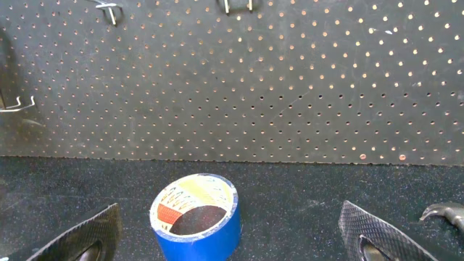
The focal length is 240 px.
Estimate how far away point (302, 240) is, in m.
0.248
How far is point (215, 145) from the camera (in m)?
0.368
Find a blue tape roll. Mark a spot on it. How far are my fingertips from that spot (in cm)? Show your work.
Where the fingertips would meet: at (231, 205), depth ≈ 9.9 cm
Blue tape roll: at (208, 246), depth ≈ 21.4 cm
Ahead = object depth - fingertip depth = 21.4 - 9.9 = 11.5 cm
Right of the fingertips ≈ -2.0 cm
Down from the fingertips ≈ 7.2 cm
Total distance = √(ahead² + right² + down²) = √(11.5² + (-2.0)² + 7.2²) = 13.7 cm
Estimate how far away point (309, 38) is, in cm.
28.2
